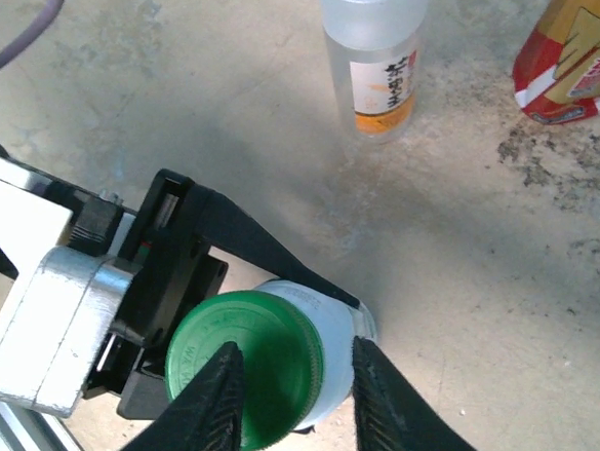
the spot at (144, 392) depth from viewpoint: 156 millimetres
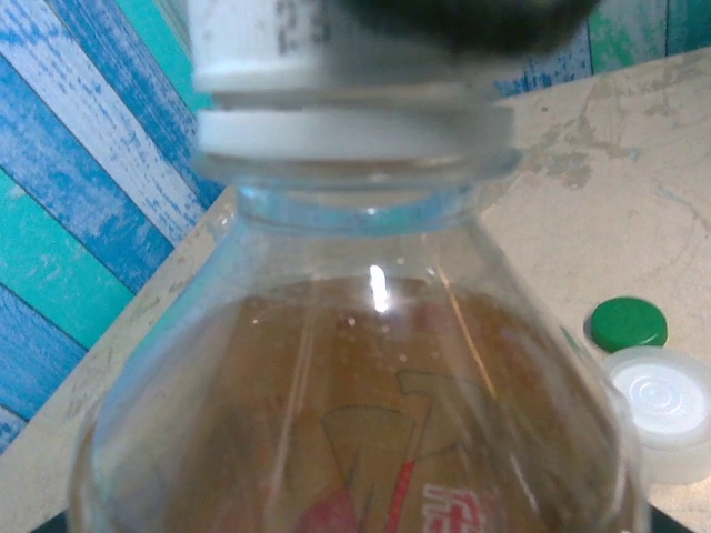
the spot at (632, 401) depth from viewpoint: 208 millimetres
